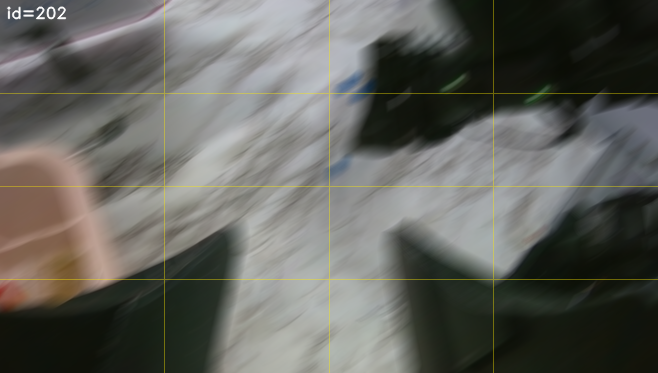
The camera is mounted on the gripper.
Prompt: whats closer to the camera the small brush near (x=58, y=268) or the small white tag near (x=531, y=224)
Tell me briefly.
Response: The small brush is nearer the lens.

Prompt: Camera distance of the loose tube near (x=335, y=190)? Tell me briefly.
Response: It's 43 centimeters away.

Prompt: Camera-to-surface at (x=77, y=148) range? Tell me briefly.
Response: I'd say 39 centimeters.

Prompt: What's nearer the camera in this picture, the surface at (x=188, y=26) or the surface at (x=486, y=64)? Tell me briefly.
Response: The surface at (x=486, y=64) is nearer.

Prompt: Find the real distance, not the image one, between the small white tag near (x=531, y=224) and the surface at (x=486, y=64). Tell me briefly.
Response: 31 centimeters or so.

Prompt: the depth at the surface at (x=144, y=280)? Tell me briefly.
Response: I'd say 8 centimeters.

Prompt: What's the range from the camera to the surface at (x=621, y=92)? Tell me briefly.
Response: Close to 19 centimeters.

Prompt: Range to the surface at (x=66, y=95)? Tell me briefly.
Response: 41 centimeters.

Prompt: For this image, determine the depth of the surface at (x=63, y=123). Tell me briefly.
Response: That's 40 centimeters.

